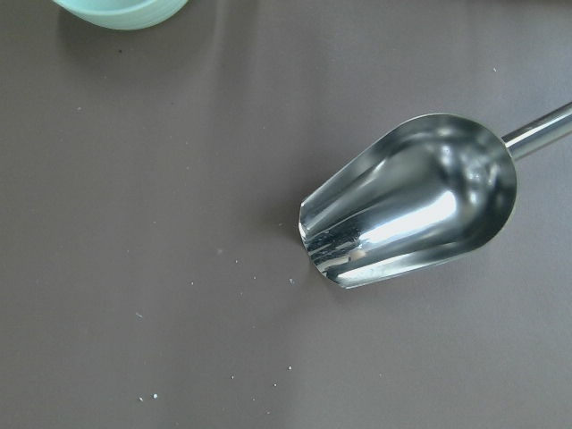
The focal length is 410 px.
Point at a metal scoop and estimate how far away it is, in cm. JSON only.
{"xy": [421, 206], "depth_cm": 28.0}
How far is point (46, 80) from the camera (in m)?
0.34
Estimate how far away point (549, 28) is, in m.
0.32
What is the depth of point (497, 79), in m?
0.32
